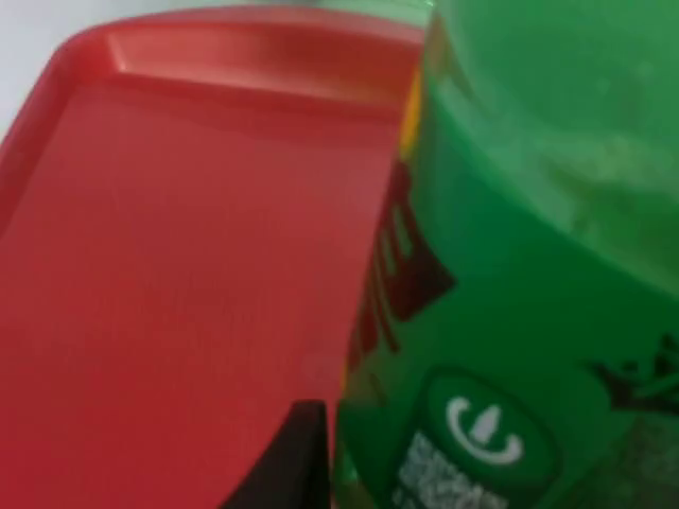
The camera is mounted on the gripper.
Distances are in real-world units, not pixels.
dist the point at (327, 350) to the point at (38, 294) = 101 mm
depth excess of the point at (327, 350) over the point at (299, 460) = 132 mm
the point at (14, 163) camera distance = 255 mm
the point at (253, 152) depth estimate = 288 mm
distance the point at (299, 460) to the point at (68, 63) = 262 mm
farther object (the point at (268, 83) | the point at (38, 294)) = the point at (268, 83)
